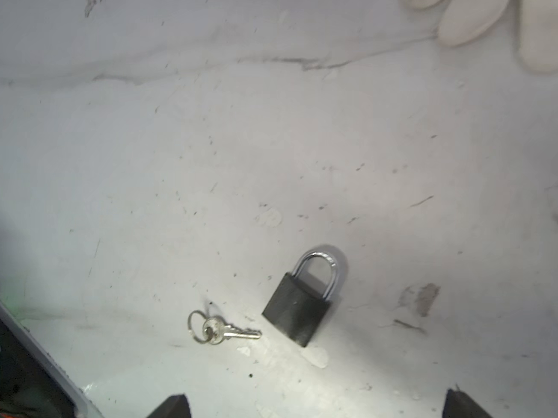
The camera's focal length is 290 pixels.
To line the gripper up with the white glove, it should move 128 mm to the right and 118 mm up.
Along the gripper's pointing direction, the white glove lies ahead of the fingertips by 119 mm.
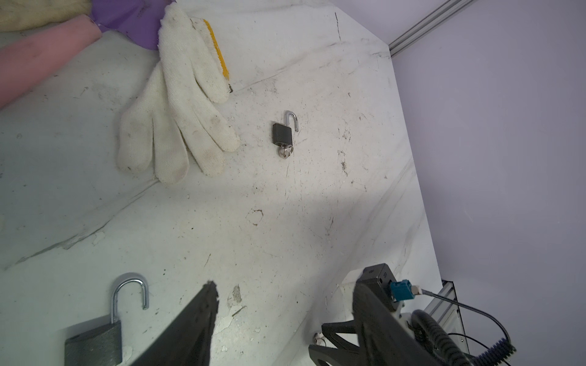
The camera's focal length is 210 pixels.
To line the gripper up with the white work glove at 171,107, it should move 115 mm to the left and 56 mm up.
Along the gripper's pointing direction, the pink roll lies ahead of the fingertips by 142 mm.
